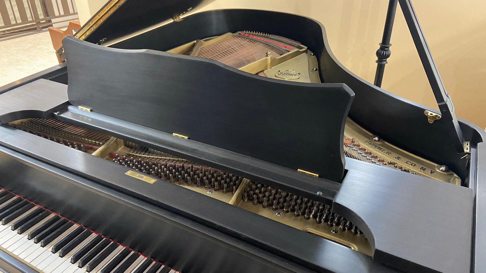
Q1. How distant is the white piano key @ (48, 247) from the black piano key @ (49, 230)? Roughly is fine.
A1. 36 mm.

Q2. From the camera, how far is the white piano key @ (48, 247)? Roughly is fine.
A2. 826 mm.

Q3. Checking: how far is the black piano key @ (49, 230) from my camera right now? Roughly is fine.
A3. 842 mm.

